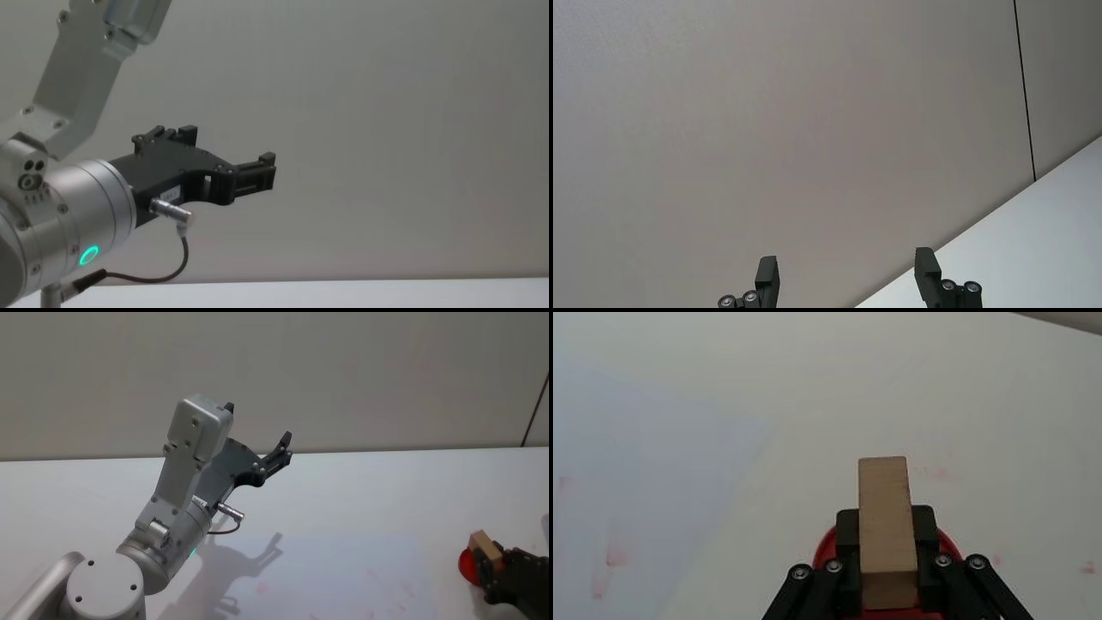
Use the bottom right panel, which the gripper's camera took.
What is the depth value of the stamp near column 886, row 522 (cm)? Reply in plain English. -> From the lens, the stamp near column 886, row 522 is about 16.1 centimetres away.
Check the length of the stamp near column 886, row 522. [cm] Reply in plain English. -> The physical length of the stamp near column 886, row 522 comes to roughly 5.1 centimetres.
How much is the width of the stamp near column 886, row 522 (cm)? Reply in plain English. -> Edge to edge, the stamp near column 886, row 522 spans 1.8 centimetres.
